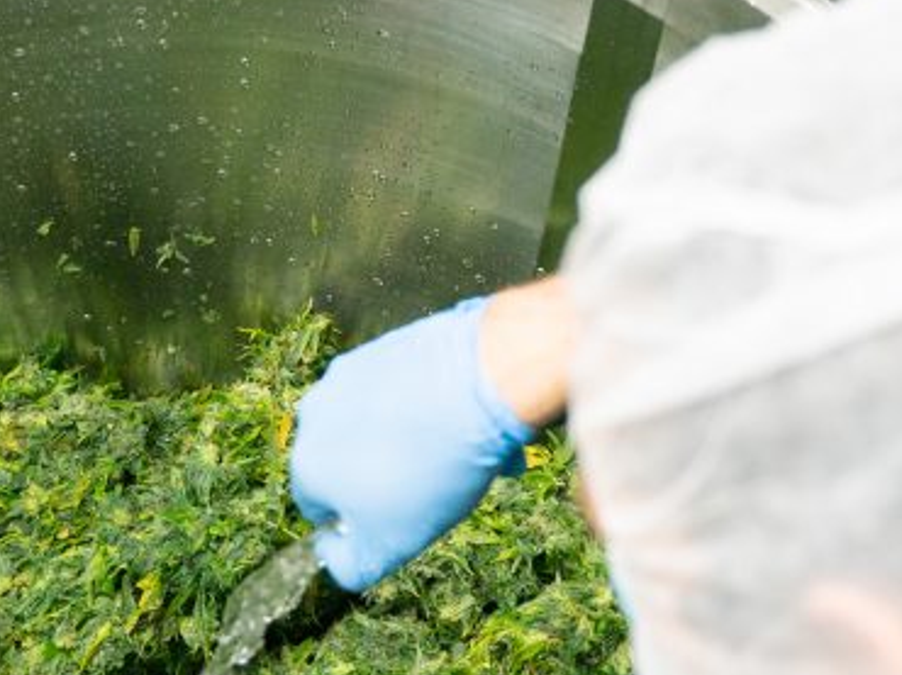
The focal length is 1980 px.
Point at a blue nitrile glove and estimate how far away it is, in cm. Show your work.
Location: (401, 444)
Opposite edges: (327, 568), (486, 300)
Size in the image = sqrt((486 - 327)^2 + (568 - 300)^2) = 312 px
Real size: about 11.7 cm
Depth = focal length * real size / size in the image = 1980 * 11.7 / 312 = 74.2 cm
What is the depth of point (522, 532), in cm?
93.7
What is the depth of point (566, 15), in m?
0.83
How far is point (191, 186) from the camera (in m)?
0.95
